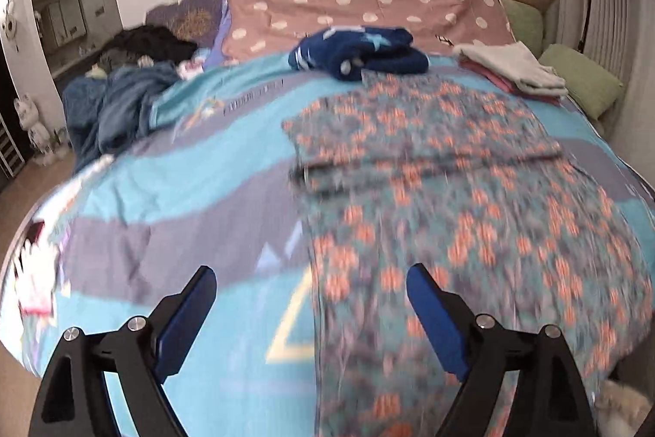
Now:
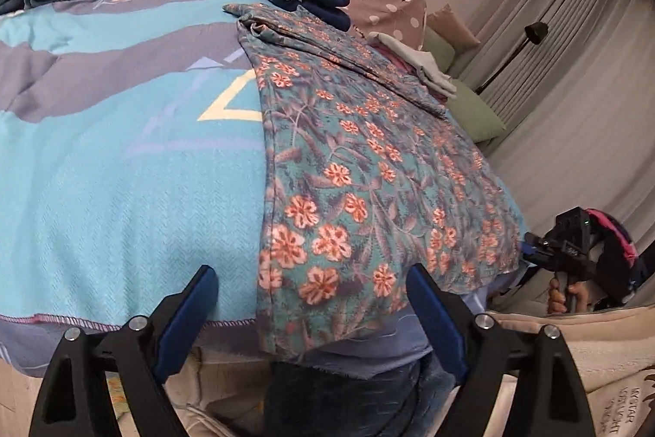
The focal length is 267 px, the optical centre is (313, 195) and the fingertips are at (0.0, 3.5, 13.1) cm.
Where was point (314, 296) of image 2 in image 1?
out of view
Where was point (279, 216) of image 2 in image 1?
out of view
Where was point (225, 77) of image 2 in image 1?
[283, 293]
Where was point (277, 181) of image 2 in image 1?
[320, 434]
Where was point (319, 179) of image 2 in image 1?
[365, 416]
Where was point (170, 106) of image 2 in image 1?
[243, 338]
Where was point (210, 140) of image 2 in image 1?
[276, 384]
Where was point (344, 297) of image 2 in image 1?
out of view
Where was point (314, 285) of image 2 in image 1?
out of view
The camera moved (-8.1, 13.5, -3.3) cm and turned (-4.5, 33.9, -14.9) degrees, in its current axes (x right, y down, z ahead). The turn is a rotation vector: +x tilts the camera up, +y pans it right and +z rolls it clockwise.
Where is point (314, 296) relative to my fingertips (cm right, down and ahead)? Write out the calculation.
Match in image 1: out of view, so can't triangulate
Depth: about 12.0 cm
Right of the camera: about 0.0 cm
Down from the camera: about 4.8 cm
From the fingertips = (right, down, depth) - fingertips = (0.0, 4.8, 12.0) - (0.0, 3.5, 13.1) = (0.0, 1.3, -1.1) cm
Between the fingers? yes
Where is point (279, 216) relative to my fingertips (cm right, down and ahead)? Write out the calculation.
Match in image 1: out of view, so can't triangulate
Depth: about 12.5 cm
Right of the camera = (x - centre x) * depth / focal length = (279 - 313) * 12.5 / 267 = -1.6 cm
Down from the camera = (y - centre y) * depth / focal length = (216 - 195) * 12.5 / 267 = 1.0 cm
From the fingertips = (right, down, depth) - fingertips = (-1.6, 1.0, 12.5) - (0.0, 3.5, 13.1) = (-1.6, -2.5, -0.6) cm
Between the fingers? no
